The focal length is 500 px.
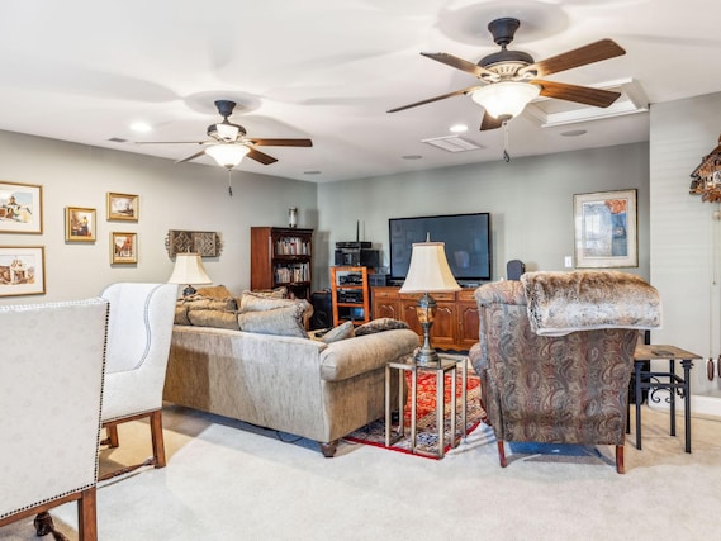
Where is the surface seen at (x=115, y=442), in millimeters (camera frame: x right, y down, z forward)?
(-1491, 1052, 3079)

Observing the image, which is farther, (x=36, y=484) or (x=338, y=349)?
(x=338, y=349)

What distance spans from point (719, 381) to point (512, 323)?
219cm

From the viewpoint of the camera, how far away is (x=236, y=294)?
20.9 ft

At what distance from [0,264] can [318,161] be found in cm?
325

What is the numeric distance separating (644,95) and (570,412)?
243cm

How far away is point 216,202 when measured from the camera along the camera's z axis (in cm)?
614

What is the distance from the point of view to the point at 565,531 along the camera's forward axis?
2023 mm

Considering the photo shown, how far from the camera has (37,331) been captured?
162 centimetres

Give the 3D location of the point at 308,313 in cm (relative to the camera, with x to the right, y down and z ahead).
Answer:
(-31, 26, 302)

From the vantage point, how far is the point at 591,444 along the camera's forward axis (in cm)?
253

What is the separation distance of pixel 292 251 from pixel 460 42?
449 centimetres

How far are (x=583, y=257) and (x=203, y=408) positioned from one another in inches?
163

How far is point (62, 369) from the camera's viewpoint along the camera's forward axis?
1713 mm

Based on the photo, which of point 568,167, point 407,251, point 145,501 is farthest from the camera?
point 407,251

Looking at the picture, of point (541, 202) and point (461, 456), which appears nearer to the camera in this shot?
point (461, 456)

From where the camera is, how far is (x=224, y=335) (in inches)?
128

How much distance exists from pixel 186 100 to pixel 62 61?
85 cm

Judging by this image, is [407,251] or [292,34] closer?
[292,34]

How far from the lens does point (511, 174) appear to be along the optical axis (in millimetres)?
5867

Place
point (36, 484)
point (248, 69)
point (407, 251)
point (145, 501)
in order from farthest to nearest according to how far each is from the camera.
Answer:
point (407, 251) > point (248, 69) > point (145, 501) > point (36, 484)

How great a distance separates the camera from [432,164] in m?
6.16

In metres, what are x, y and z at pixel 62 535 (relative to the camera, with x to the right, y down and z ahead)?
(-1.22, 1.09, 2.08)
